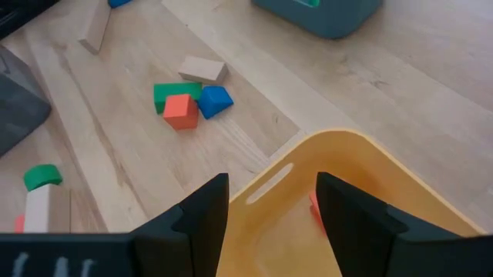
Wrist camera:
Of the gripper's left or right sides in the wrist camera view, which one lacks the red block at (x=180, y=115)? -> right
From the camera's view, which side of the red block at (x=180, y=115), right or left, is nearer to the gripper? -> right
